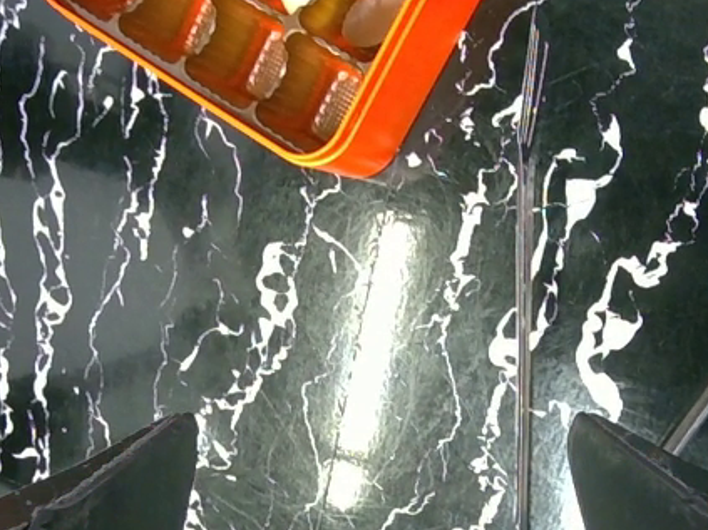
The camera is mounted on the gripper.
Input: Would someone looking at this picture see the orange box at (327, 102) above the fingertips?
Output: yes
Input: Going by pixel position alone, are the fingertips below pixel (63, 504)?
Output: no
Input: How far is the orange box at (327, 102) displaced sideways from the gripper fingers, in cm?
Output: 2.7 cm to the left
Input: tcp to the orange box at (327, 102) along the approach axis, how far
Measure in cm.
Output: 21.4 cm
